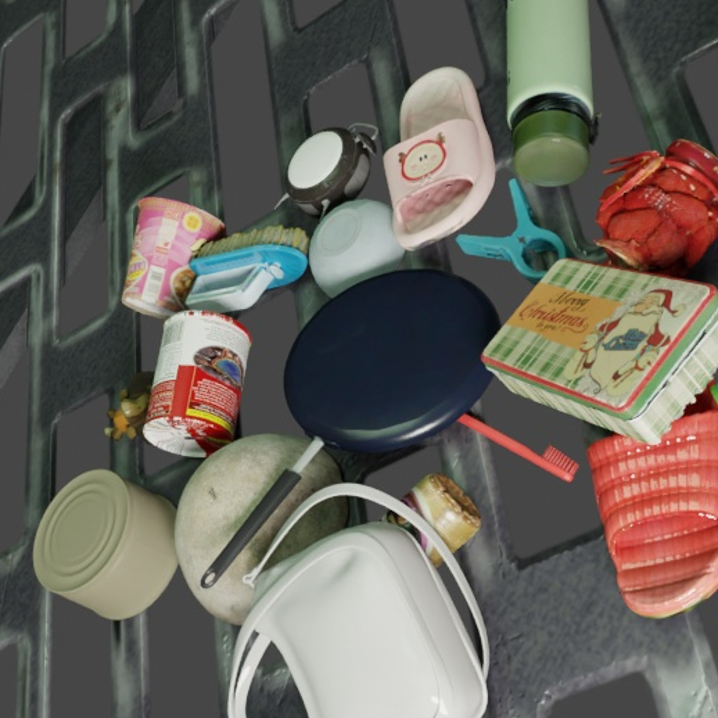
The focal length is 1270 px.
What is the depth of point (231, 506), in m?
1.078
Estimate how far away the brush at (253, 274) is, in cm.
127.2
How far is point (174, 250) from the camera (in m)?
1.294
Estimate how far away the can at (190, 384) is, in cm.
122.3
